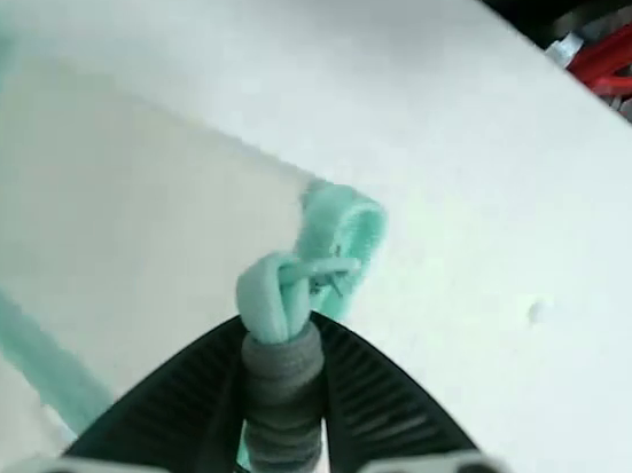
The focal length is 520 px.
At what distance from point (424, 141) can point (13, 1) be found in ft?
0.82

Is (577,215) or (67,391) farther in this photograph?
(577,215)

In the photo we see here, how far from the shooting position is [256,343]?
0.11m

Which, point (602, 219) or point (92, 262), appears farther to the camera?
point (602, 219)

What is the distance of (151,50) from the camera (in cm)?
29.4

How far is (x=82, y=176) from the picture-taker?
0.28 meters

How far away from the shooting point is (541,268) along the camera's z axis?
0.35 meters

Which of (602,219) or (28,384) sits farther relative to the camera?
(602,219)

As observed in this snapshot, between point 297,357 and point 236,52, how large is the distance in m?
0.24

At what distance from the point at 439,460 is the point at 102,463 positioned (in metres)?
0.05

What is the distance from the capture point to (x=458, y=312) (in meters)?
0.33

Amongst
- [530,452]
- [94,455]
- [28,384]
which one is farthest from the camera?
[530,452]

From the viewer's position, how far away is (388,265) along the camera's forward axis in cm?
31.9

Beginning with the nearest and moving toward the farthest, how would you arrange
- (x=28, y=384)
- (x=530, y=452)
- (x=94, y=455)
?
1. (x=94, y=455)
2. (x=28, y=384)
3. (x=530, y=452)

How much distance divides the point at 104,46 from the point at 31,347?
0.545 ft

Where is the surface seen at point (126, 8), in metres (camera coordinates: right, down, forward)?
(-0.107, -0.129, 0.293)

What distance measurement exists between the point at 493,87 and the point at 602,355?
0.20 m

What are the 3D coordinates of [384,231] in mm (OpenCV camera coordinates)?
(43, -3, 320)

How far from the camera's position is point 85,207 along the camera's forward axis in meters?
0.28

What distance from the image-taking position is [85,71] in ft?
0.93

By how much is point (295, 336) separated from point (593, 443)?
322 mm

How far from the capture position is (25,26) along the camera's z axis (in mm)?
277

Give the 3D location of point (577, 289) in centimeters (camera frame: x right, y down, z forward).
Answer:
(17.9, 3.6, 35.7)
